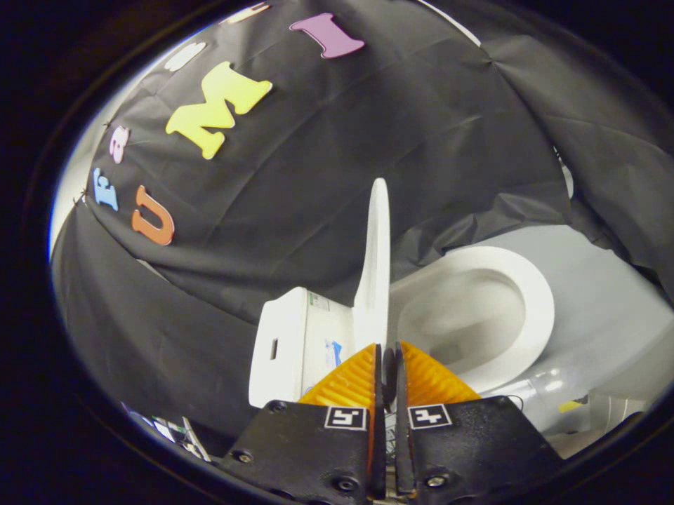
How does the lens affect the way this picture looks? It gives a strongly curved, fisheye-style view with dark corners.
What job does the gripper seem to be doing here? Possibly handling the toilet lid or seat.
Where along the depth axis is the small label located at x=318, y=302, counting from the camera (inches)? around 22.4 inches
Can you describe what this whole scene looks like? A white toilet with its lid raised stands in front of a wall draped in dark cloth, with colourful cut-out letters fixed to the cloth. In the foreground, a black and orange gripper with square black-and-white markers points toward the toilet.
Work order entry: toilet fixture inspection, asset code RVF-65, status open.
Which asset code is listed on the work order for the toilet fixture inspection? The asset code listed is RVF-65.
